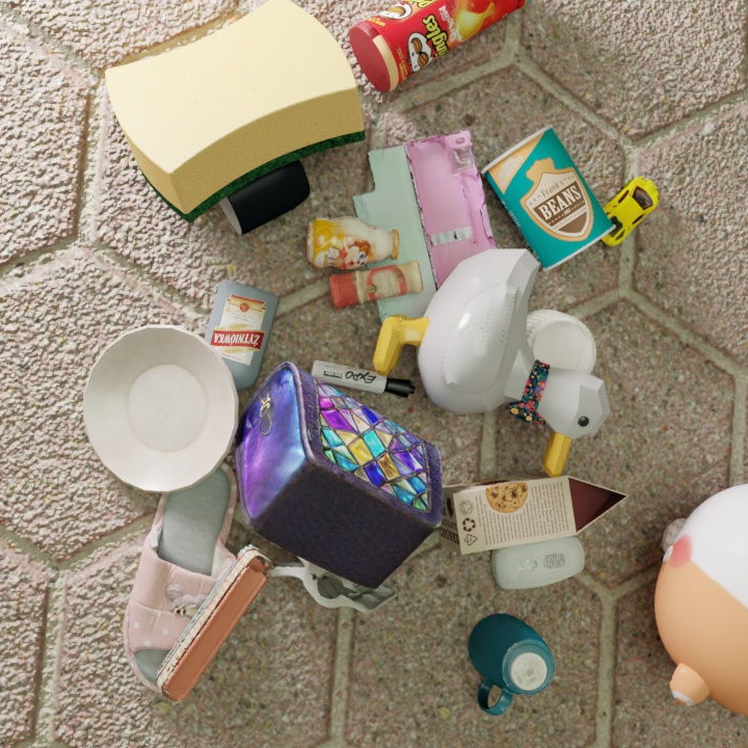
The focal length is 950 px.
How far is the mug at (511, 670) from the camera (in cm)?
111.3
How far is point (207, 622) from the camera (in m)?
1.016
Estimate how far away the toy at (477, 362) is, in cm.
108.0
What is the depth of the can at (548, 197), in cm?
114.9
